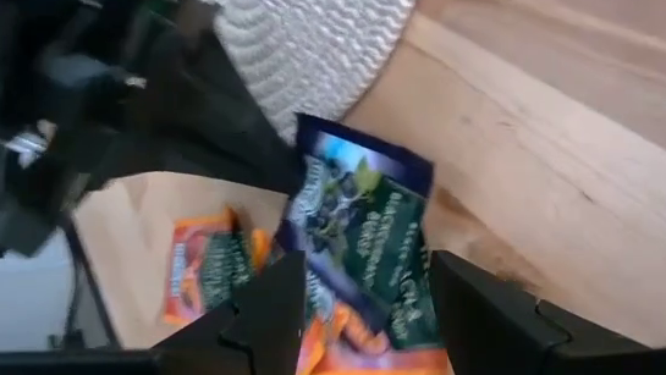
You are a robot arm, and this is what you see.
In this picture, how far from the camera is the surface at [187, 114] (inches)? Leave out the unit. 5.7
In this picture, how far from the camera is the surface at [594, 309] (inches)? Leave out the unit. 4.1
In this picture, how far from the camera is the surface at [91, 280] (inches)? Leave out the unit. 14.3
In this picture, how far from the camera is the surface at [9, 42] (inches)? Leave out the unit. 4.3
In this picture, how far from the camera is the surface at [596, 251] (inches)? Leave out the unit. 4.1
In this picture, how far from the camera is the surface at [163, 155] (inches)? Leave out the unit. 6.0
